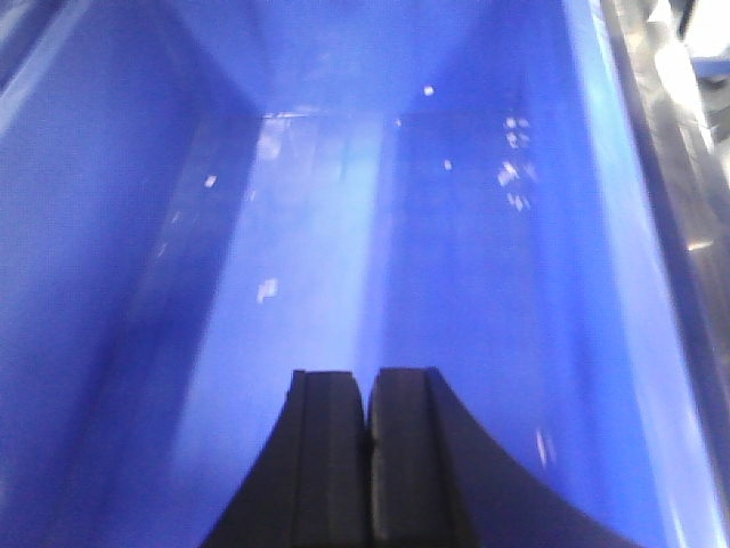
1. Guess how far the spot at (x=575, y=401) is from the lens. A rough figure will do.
0.32 m
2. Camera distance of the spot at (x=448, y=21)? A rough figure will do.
0.47 m
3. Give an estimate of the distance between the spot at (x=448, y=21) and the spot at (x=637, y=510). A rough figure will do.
0.39 m
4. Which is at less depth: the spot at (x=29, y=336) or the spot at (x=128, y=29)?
The spot at (x=29, y=336)
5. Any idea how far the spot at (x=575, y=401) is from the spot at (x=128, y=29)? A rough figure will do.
0.42 m
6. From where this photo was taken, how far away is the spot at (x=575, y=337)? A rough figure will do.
0.31 m
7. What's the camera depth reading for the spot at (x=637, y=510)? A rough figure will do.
0.21 m
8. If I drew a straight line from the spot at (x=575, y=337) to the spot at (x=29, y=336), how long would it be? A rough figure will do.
0.32 m
